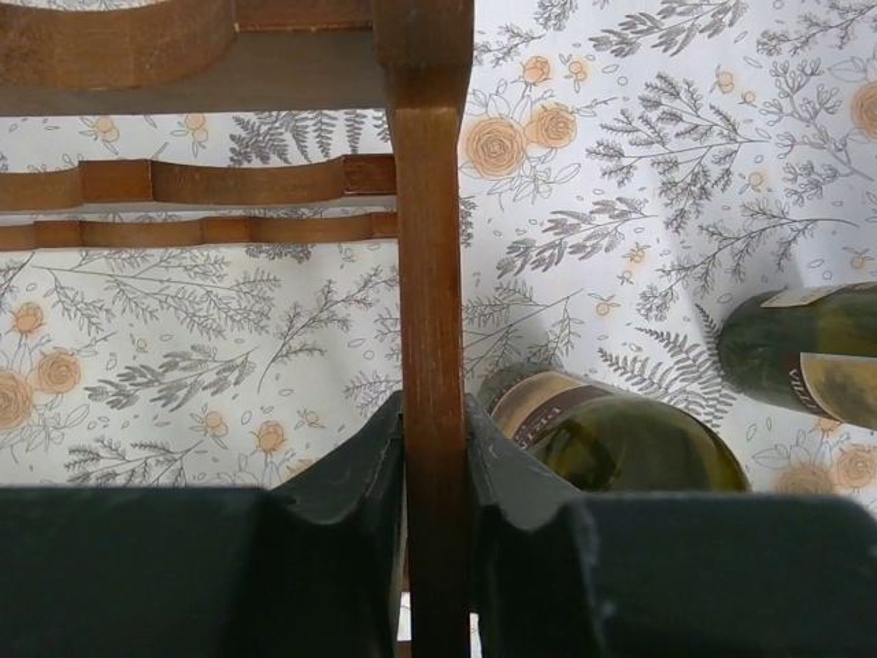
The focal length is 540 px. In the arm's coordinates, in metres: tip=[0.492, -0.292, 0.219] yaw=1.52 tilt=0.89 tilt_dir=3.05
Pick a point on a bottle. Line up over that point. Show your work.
Bottle: at (796, 348)
Where the gripper would land: (433, 403)
Offset right in the picture ≈ 0.191 m
Offset up in the picture ≈ 0.016 m
Picture right, in the arm's axes = (cos(yaw), sin(yaw)) = (cos(1.52), sin(1.52)) = (0.051, 0.999)
Picture up, in the arm's axes = (-sin(yaw), cos(yaw)) = (-0.999, 0.051)
Move = offset right × picture right + offset up × picture up = 0.191 × (0.051, 0.999) + 0.016 × (-0.999, 0.051) = (-0.006, 0.192) m
New position = tip + move = (0.492, -0.292) + (-0.006, 0.192) = (0.486, -0.100) m
Distance to move = √((-0.006)² + 0.192²) = 0.192 m
Lined up to begin with (within 0.02 m)? 0.192 ≥ 0.02, so no
